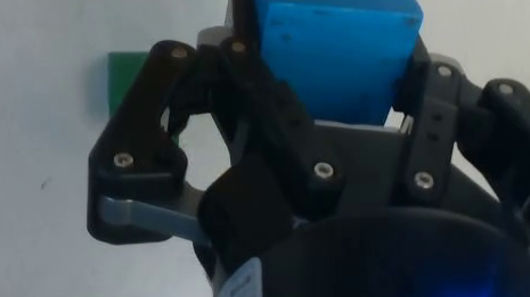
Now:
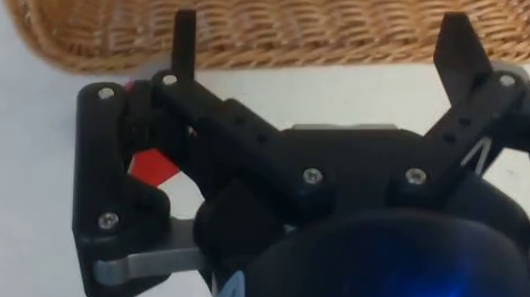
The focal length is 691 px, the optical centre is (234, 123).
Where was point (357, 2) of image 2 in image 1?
out of view
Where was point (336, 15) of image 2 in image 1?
out of view
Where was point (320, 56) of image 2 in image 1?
out of view
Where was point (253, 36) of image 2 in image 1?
out of view
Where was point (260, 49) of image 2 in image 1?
out of view
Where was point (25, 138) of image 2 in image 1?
out of view
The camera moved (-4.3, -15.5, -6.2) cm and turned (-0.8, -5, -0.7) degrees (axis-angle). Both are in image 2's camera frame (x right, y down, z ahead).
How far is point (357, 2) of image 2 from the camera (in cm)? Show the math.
Match in image 1: out of view, so can't triangulate
Depth ≈ 37.8 cm
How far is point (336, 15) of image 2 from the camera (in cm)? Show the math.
Match in image 1: out of view, so can't triangulate
Depth ≈ 37.4 cm
